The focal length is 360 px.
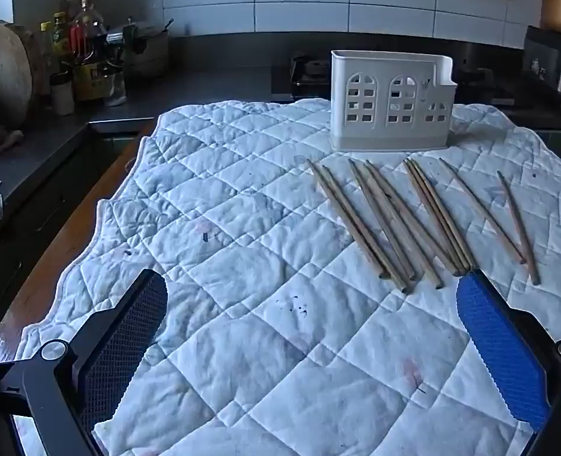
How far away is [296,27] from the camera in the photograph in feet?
3.64

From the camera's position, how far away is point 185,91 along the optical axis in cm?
91.4

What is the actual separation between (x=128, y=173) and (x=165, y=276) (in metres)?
0.24

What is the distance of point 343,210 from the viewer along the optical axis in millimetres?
394

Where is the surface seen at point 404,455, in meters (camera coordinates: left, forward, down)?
(-0.070, 0.181, 0.142)

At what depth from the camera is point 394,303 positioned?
287mm

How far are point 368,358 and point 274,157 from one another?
339 mm

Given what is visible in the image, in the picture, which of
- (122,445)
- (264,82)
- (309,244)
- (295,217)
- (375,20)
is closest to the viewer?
(122,445)

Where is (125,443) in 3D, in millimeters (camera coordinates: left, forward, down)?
(101, 189, 142)

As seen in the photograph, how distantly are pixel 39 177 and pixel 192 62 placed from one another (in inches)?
29.85

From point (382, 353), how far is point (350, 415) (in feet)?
0.18

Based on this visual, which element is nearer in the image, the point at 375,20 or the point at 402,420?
the point at 402,420

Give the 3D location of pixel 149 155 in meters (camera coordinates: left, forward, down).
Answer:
(0.201, 0.522, -0.104)

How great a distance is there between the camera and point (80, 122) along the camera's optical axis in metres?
0.75

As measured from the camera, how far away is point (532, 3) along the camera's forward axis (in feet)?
3.26

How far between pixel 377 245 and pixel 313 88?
680mm

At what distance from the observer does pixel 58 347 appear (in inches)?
2.85

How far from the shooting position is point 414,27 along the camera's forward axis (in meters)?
1.10

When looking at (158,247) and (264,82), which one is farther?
(264,82)

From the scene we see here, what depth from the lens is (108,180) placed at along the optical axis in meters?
0.49

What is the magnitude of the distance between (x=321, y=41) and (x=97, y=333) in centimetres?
123.7

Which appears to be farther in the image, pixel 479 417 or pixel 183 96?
pixel 183 96

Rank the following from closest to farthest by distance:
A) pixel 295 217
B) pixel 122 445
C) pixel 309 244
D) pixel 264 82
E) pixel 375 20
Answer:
pixel 122 445 < pixel 309 244 < pixel 295 217 < pixel 264 82 < pixel 375 20
